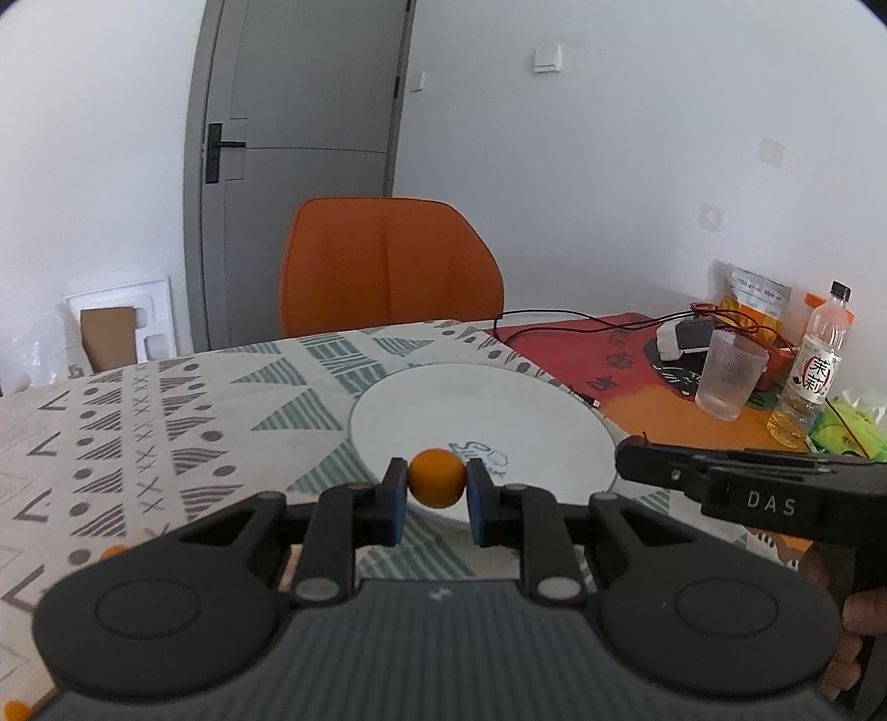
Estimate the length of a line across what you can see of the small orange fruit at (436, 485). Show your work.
True span ≈ 2.1 cm
Edge pixels: (436, 448), (436, 508)
Span in pixels = 508 − 448 = 60 px
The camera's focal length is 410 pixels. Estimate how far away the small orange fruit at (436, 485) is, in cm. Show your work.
Distance from the camera = focal length × true span ÷ span in pixels = 410 × 2.1 ÷ 60 = 14.3 cm
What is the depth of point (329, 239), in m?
0.698
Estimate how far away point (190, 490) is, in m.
0.246
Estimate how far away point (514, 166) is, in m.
1.084
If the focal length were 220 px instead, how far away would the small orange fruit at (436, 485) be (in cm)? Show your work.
Distance from the camera = focal length × true span ÷ span in pixels = 220 × 2.1 ÷ 60 = 7.7 cm
